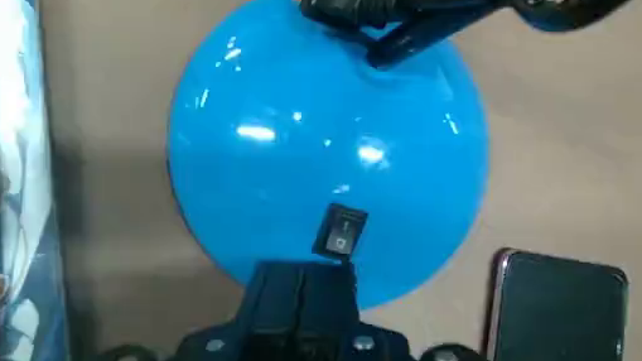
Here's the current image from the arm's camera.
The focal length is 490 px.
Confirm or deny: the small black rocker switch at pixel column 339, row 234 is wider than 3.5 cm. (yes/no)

No

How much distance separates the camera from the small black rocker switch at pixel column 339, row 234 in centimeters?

Around 17.2 cm.

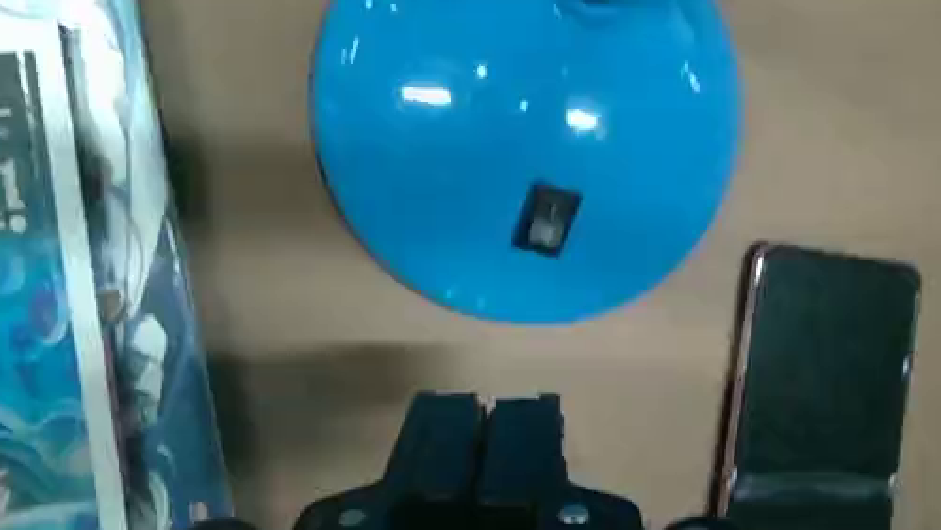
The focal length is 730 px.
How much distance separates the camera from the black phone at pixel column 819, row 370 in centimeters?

Around 26.1 cm.

